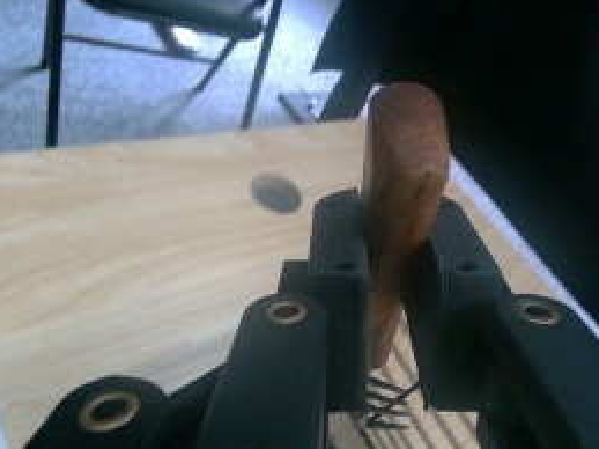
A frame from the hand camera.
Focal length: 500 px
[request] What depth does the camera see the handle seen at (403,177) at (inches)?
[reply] Its depth is about 3.0 in.
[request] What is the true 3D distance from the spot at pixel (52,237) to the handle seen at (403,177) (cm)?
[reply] Looks like 33.4 cm.
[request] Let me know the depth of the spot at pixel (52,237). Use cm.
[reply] Its depth is about 35.4 cm.
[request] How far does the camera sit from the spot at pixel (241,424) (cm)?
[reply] I'd say 5.3 cm.
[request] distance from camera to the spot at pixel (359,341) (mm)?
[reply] Its depth is about 78 mm.
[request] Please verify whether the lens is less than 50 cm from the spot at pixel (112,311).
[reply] yes
